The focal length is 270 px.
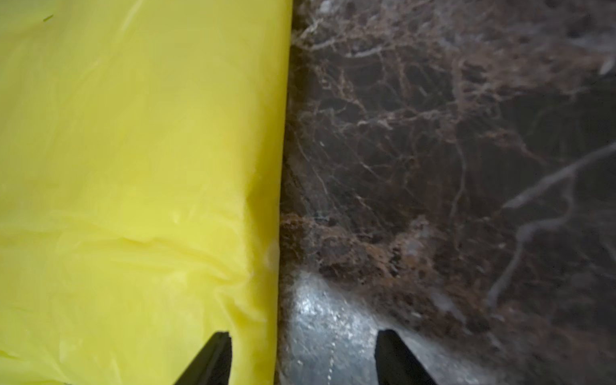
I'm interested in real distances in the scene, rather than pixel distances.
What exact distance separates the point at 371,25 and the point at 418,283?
0.098 meters

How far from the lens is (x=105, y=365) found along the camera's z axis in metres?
0.156

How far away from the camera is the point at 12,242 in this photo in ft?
0.577

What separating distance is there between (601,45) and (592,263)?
0.065 metres

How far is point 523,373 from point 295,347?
91 mm

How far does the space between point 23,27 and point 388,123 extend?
236mm

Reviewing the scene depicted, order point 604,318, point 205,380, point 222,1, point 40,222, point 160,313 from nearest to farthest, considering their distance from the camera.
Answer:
1. point 205,380
2. point 604,318
3. point 222,1
4. point 160,313
5. point 40,222

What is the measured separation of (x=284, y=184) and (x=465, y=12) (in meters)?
0.092

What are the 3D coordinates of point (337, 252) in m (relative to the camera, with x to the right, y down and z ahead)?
(0.013, 0.025, 0.121)

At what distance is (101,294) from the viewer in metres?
0.152

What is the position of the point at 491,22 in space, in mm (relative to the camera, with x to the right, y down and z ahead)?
(64, -55, 96)

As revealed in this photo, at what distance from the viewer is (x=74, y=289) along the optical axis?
15.9cm

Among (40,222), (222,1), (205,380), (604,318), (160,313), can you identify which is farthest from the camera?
(40,222)

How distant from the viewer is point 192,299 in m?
0.136

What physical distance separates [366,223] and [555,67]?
0.080 metres

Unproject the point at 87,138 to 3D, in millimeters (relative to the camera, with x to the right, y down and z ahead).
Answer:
(-124, -29, 148)

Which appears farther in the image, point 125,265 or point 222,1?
point 125,265

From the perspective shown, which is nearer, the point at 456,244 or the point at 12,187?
the point at 456,244

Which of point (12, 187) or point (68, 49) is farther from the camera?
point (12, 187)

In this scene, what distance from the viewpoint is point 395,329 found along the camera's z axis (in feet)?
0.378

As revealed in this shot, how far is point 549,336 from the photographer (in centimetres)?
9.8

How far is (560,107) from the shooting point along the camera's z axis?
92mm

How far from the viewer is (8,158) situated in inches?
6.83
